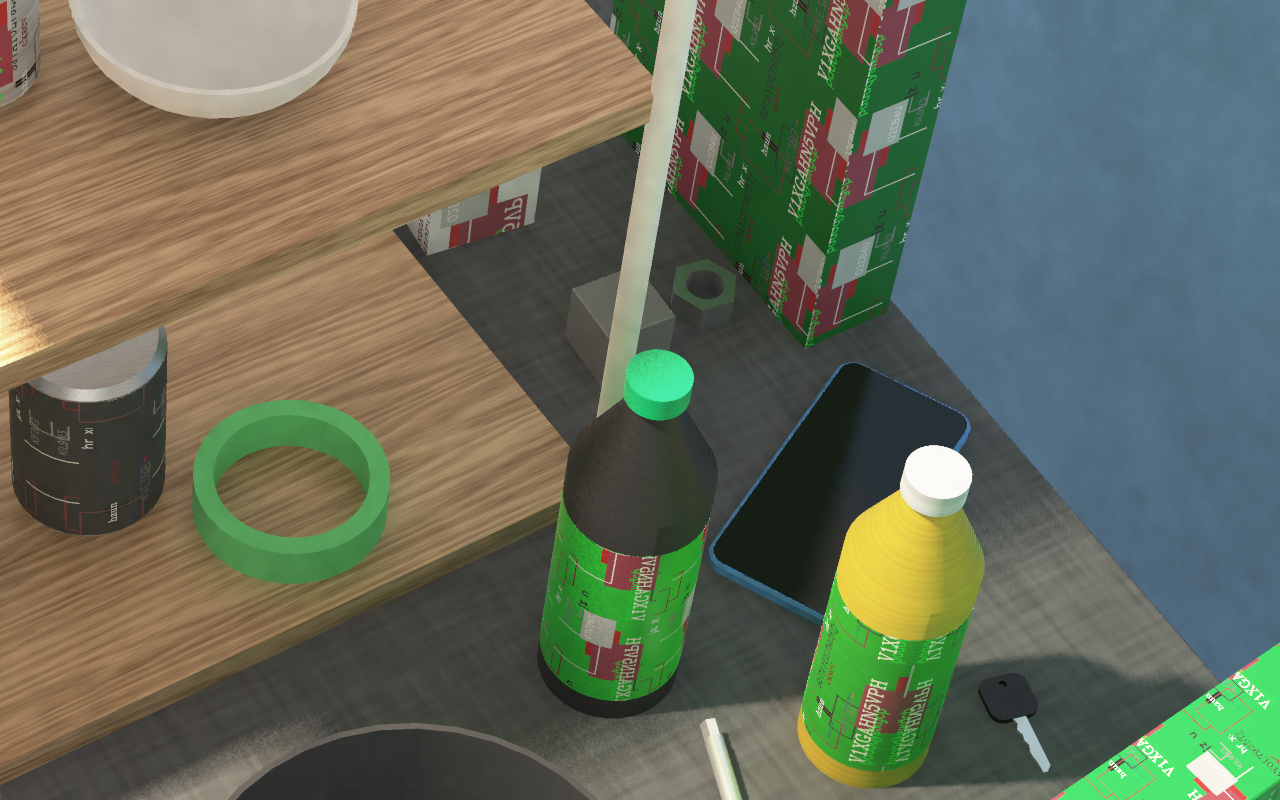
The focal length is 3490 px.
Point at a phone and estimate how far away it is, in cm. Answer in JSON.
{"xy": [828, 485], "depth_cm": 177.6}
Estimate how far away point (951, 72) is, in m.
2.189
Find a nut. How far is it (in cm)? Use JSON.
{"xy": [708, 283], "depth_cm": 185.7}
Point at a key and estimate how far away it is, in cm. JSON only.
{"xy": [1014, 709], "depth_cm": 170.6}
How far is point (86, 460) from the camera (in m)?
1.642
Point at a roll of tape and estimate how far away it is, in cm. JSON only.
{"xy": [290, 551], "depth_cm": 167.0}
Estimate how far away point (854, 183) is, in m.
1.752
